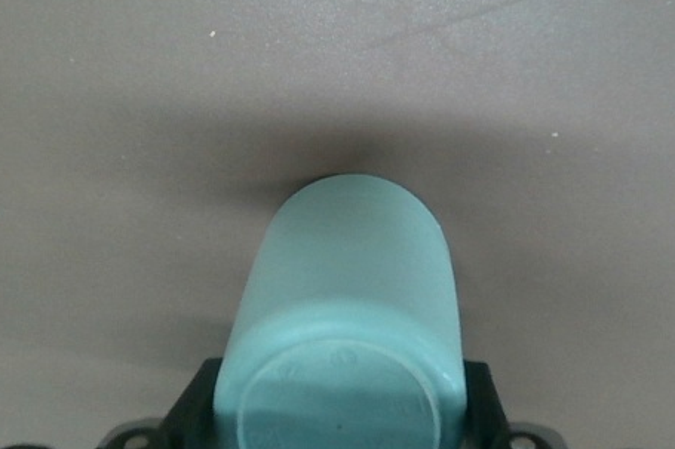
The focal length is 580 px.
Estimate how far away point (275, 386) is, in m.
0.120
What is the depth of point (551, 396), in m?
0.212
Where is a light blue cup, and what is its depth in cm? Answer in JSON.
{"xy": [340, 405], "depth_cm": 12.1}
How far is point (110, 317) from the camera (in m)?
0.207
